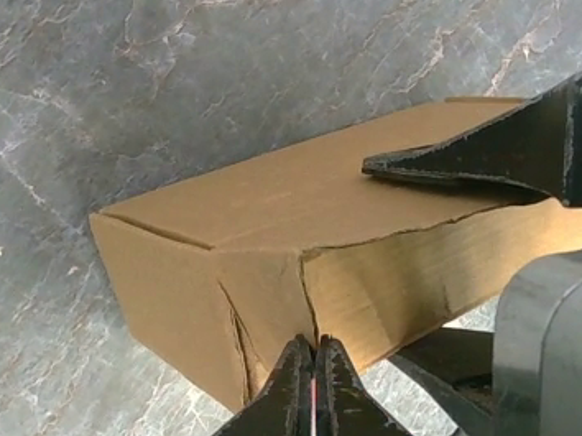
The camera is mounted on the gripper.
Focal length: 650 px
What distance separates point <165, 310> from the camera? Answer in a sentence.
Answer: That's 0.206 meters.
What distance separates point <107, 64> from the camera? Answer in a sentence.
Answer: That's 0.247 meters.
What distance separates point <551, 232> from the camera? Answer in a sentence.
Answer: That's 0.226 meters.
What distance separates point <260, 111> from the camera? Answer in a sentence.
Answer: That's 0.279 meters.
What distance separates point <502, 148> from the camera? Answer in a sentence.
Answer: That's 0.151 meters.
What distance separates point <308, 273> from the camera? Answer in a sentence.
Answer: That's 0.142 meters.
How far is point <147, 35> from me, looking through this camera? Tell me briefly.
Answer: Roughly 0.254 meters from the viewpoint.
Give an estimate of the distance between point <107, 64> and point <308, 273>. Tell me briefly.
Answer: Just about 0.144 meters.
